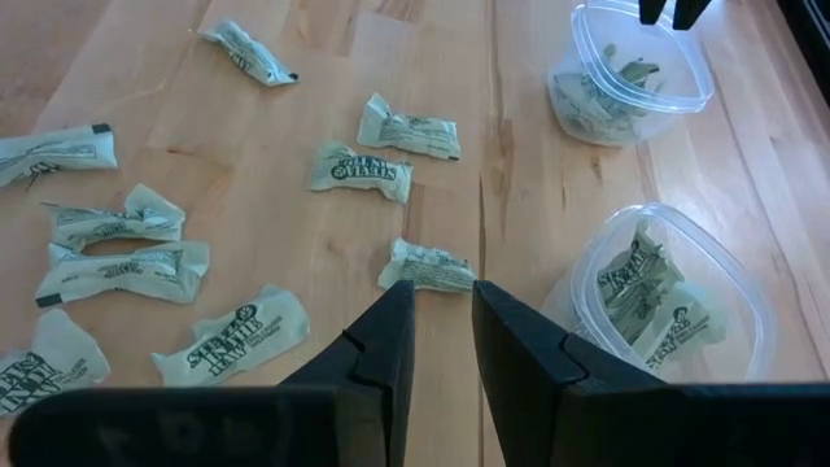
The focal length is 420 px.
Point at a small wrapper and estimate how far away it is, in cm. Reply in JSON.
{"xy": [240, 339], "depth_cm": 17.2}
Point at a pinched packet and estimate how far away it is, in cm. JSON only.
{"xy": [344, 169], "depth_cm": 21.6}
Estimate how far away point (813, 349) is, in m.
0.263
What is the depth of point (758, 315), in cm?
18.7
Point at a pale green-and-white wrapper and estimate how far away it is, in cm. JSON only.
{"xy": [428, 266], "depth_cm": 20.4}
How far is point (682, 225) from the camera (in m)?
0.198
